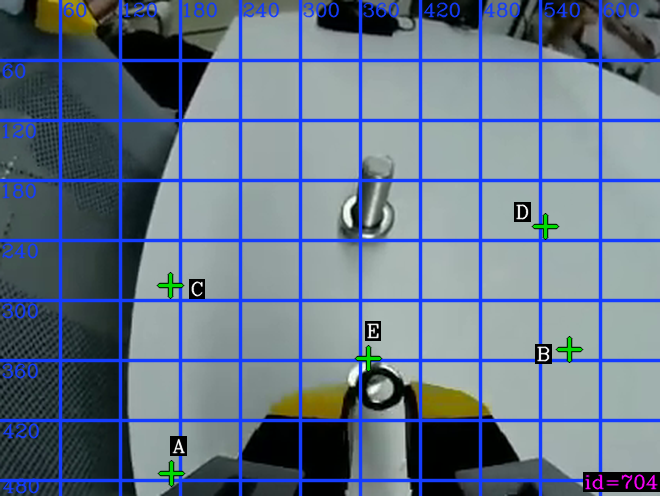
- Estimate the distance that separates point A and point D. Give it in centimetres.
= 35.3
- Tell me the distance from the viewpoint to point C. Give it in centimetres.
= 21.5
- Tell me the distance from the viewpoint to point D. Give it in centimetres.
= 25.0
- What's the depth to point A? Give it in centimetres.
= 15.6
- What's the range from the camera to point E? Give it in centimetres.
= 19.8
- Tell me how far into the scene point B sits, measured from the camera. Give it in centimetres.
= 19.9
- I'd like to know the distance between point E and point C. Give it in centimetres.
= 14.6
